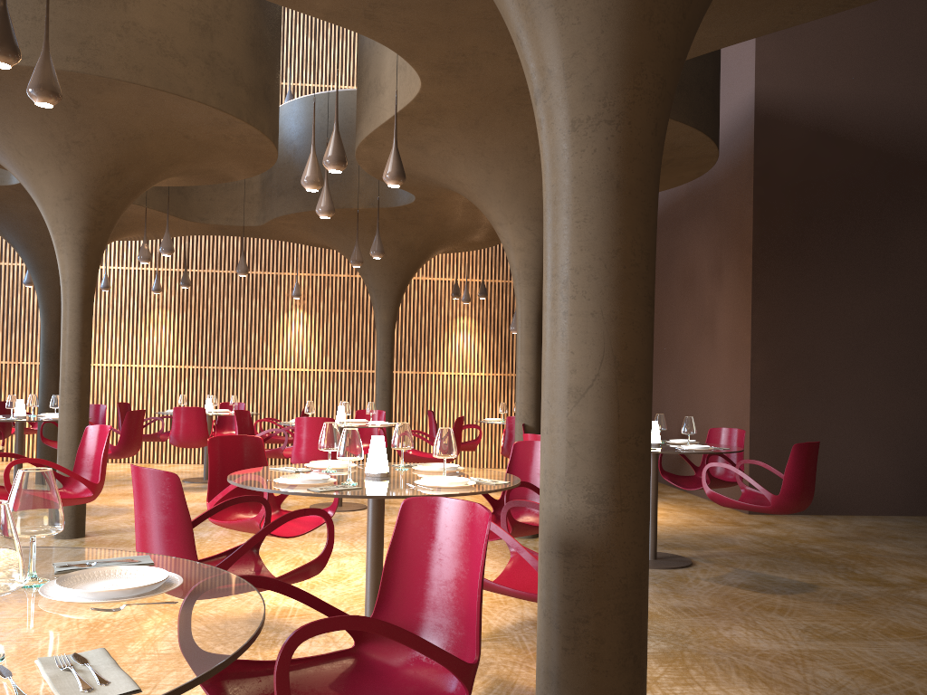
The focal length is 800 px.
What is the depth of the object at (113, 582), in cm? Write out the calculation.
Opposite edges: (55, 580), (172, 574)
Actual size ≈ 29.2 cm
Apparent size = √((172 - 55)² + (580 - 574)²) = 117 px
Depth = focal length · actual size / apparent size = 800 · 29.2 / 117 = 199.7 cm
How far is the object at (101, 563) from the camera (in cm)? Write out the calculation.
Opposite edges: (53, 569), (152, 559)
Actual size ≈ 28.1 cm
Apparent size = √((152 - 53)² + (569 - 559)²) = 100 px
Depth = focal length · actual size / apparent size = 800 · 28.1 / 100 = 224.8 cm
